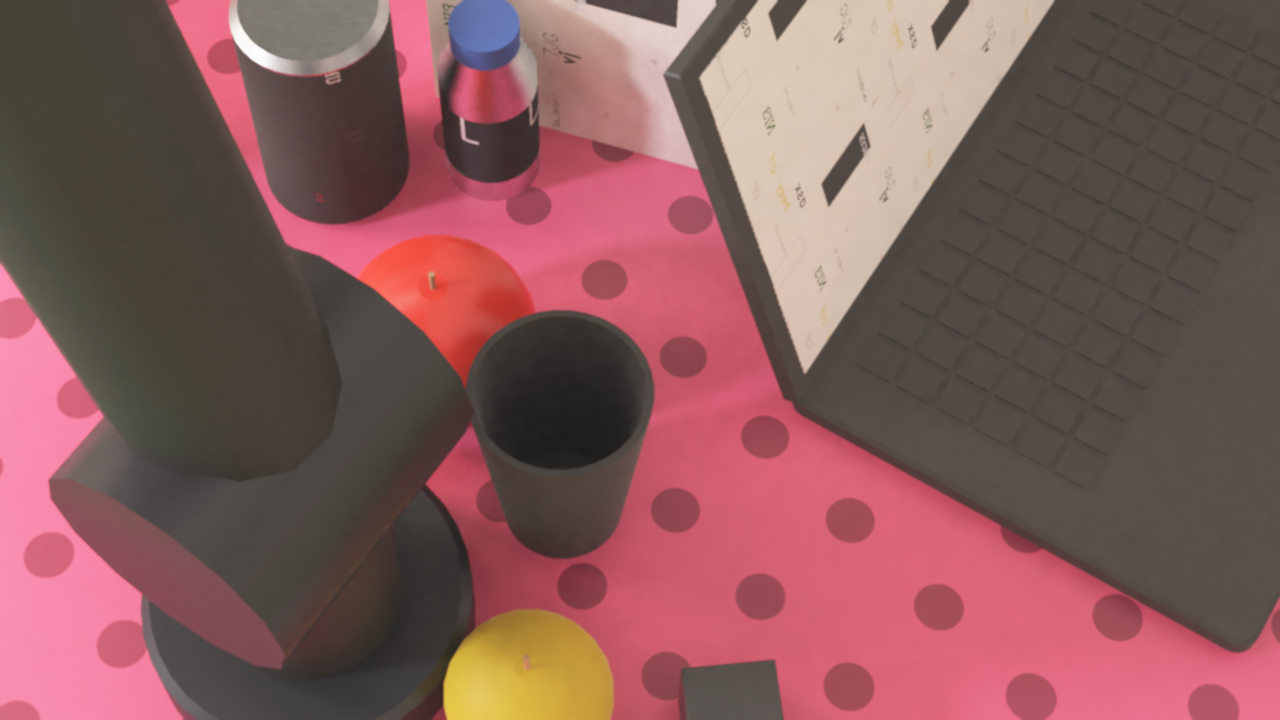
Q1. Which has the larger depth value, the spot at <232, 253> or the cup at pixel <561, 421>? Use a full sentence.
A1. Between the spot at <232, 253> and the cup at pixel <561, 421>, the object deeper in the scene is the cup at pixel <561, 421>.

Q2. Which has the larger depth value, the bottle at pixel <489, 102> or the spot at <143, 1>? Use a full sentence.
A2. Between the bottle at pixel <489, 102> and the spot at <143, 1>, the object deeper in the scene is the bottle at pixel <489, 102>.

Q3. Give me the range from the camera to the laptop at pixel <1023, 263>. I need it in centimeters. Tell me briefly.
A3. The laptop at pixel <1023, 263> sits 95.1 cm from the camera.

Q4. What's the straight distance from the cup at pixel <561, 421> over to the bottle at pixel <489, 102> (centimeters)? Use a full sentence.
A4. Between the cup at pixel <561, 421> and the bottle at pixel <489, 102>, the distance is 14.1 cm.

Q5. Are the camera and the spot at <923, 282> less than 50 cm apart? Yes or no?
A5. no

